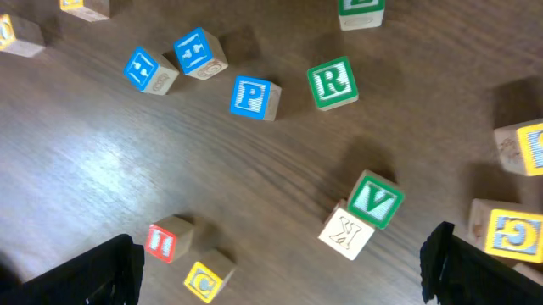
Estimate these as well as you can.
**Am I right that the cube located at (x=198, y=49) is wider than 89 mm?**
no

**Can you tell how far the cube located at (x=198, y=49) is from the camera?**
23.0 cm

